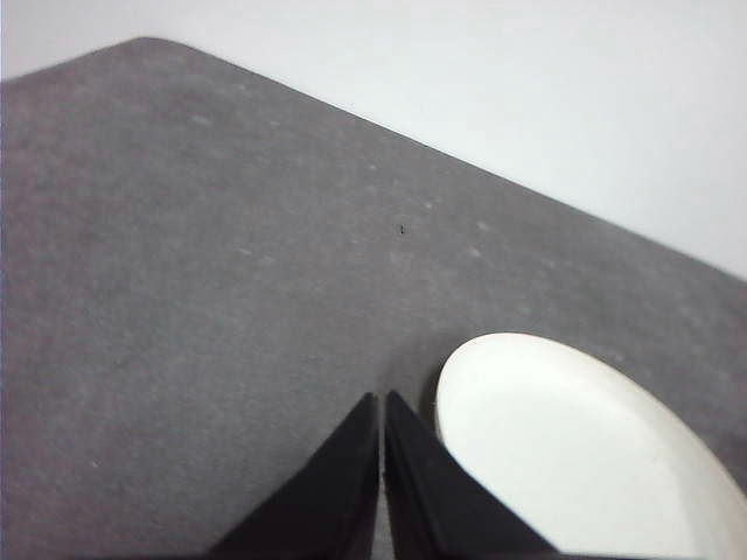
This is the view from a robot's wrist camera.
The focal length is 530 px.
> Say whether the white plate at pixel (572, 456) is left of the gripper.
no
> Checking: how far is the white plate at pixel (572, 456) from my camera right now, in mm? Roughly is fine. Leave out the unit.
321
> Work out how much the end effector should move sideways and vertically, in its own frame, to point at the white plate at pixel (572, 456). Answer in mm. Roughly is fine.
right 114, down 141
